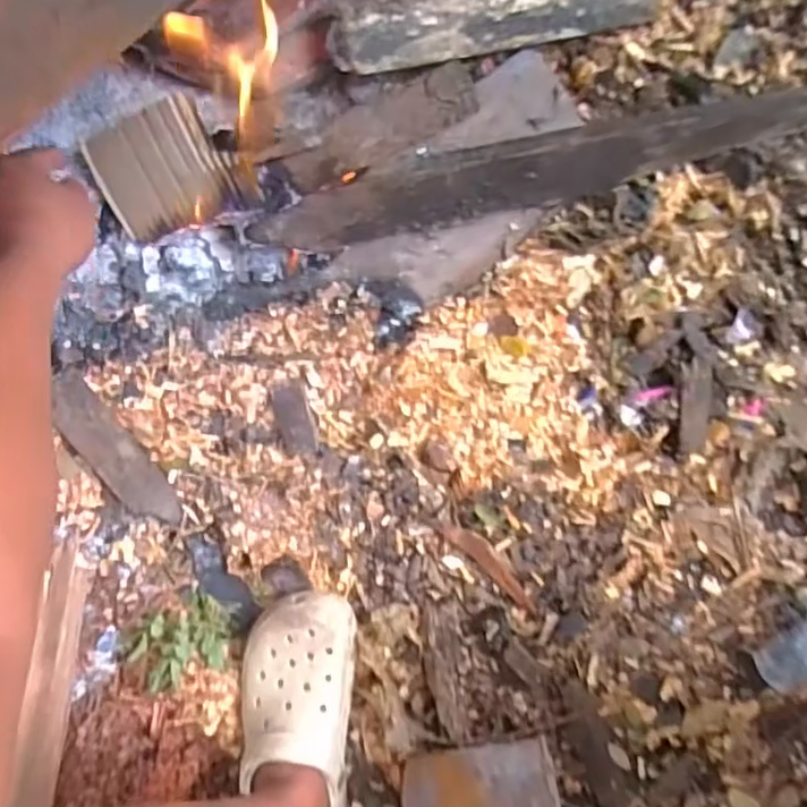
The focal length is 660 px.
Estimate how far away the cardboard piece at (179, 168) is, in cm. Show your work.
Endpoints: (120, 226), (247, 162)
True span ≈ 12.1 cm
Span in the image = √((247 − 120)² + (226 − 162)²) = 142 px
Distance from the camera = focal length × true span / span in the image = 660 × 12.1 / 142 = 56.2 cm
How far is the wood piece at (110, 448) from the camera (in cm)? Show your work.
Endpoints: (52, 381), (177, 524)
True span ≈ 18.2 cm
Span in the image = √((177 − 52)² + (524 − 381)²) = 190 px
Distance from the camera = focal length × true span / span in the image = 660 × 18.2 / 190 = 63.2 cm
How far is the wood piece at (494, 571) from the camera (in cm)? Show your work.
Endpoints: (442, 524), (535, 609)
True span ≈ 12.6 cm
Span in the image = √((535 − 442)² + (609 − 524)²) = 126 px
Distance from the camera = focal length × true span / span in the image = 660 × 12.6 / 126 = 66.0 cm
